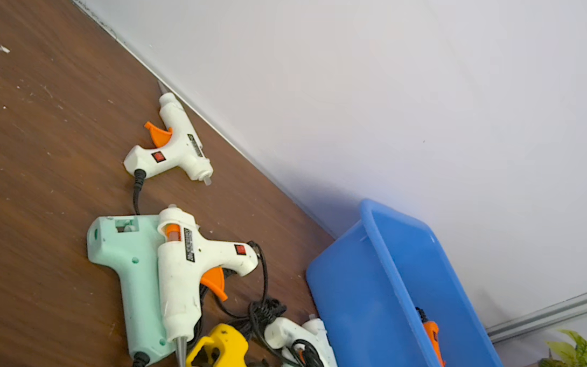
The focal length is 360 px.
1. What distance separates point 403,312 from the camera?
0.392 meters
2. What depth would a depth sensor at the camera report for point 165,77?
0.509 meters
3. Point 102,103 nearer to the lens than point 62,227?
No
